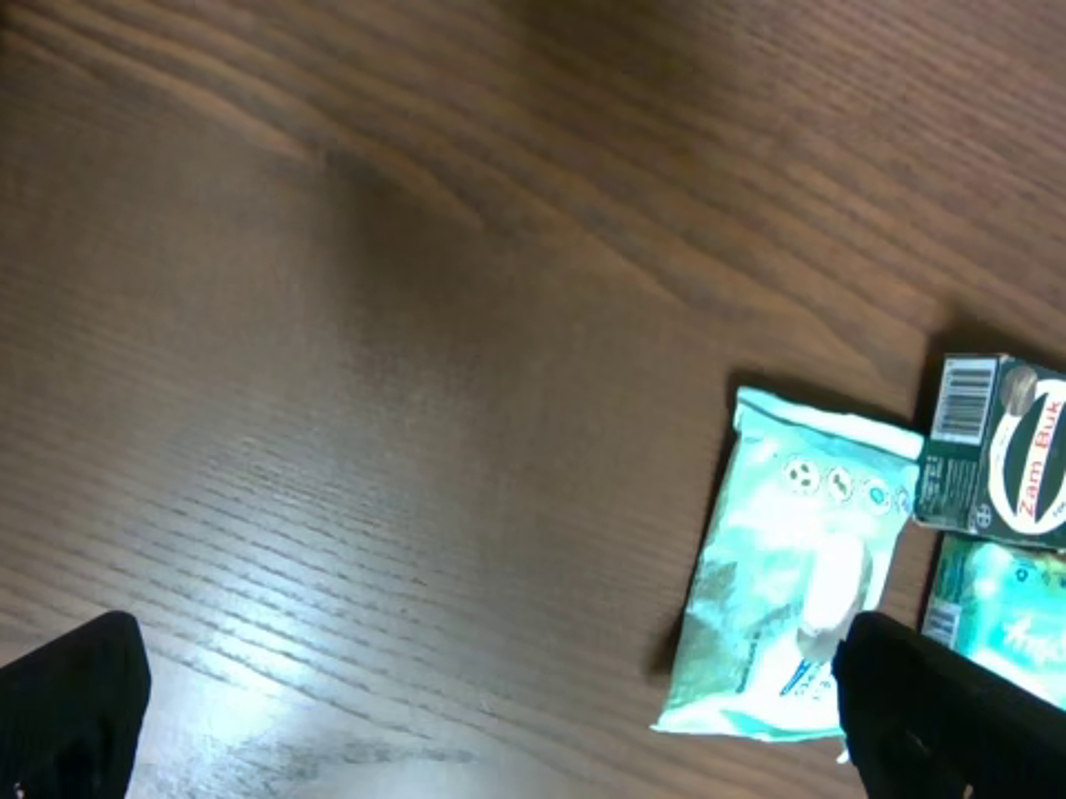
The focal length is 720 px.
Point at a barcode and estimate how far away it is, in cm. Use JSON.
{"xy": [964, 391], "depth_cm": 25.9}
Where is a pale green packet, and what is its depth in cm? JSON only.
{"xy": [822, 473], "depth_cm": 24.5}
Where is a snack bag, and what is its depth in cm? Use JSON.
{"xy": [1020, 602], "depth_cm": 25.4}
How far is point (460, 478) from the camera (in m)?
0.26
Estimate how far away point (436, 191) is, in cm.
25.2
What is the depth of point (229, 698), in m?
0.25
